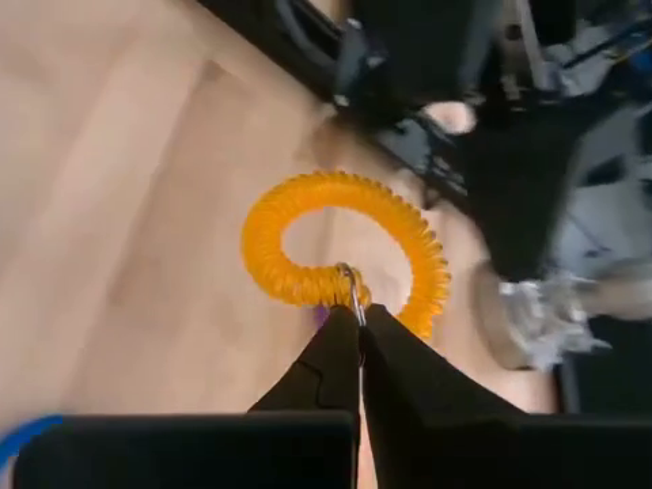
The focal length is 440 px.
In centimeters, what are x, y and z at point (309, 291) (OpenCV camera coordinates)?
(-0.4, 1.2, 11.4)

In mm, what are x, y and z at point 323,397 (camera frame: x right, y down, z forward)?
(0, 22, 62)

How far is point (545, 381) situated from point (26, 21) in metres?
0.60

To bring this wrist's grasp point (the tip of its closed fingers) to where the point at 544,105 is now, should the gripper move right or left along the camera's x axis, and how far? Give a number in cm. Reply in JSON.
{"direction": "right", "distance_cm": 6.8}

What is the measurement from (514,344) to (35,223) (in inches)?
16.97

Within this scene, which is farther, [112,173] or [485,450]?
[112,173]

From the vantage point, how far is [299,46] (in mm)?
366

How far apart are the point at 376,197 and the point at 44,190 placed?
185 mm

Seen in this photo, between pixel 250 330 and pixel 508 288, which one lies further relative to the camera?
pixel 508 288

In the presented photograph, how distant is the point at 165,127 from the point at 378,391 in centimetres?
24.7

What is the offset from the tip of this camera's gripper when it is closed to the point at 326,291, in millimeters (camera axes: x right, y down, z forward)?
(-9, -7, 6)

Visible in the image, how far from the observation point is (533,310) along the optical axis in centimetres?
46.6

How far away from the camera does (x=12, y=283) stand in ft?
0.65

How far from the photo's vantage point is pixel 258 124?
335mm

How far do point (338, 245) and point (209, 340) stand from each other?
0.14 metres

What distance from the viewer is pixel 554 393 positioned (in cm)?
54.6

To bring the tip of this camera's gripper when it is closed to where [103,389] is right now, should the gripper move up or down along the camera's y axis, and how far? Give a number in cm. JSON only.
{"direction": "down", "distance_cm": 5.1}

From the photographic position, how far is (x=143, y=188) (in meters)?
0.26

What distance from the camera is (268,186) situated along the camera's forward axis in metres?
0.32

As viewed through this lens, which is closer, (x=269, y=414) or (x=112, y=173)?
(x=269, y=414)

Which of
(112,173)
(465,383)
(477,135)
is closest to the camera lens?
(465,383)

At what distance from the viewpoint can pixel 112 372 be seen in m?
0.22

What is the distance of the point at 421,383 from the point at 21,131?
241mm

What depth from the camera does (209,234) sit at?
0.28 meters

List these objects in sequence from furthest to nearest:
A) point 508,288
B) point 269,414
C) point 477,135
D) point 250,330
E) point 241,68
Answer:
point 508,288, point 241,68, point 250,330, point 477,135, point 269,414

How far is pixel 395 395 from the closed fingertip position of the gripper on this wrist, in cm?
3.8

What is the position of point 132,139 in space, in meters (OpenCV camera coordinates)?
(-0.115, -0.063, 0.260)
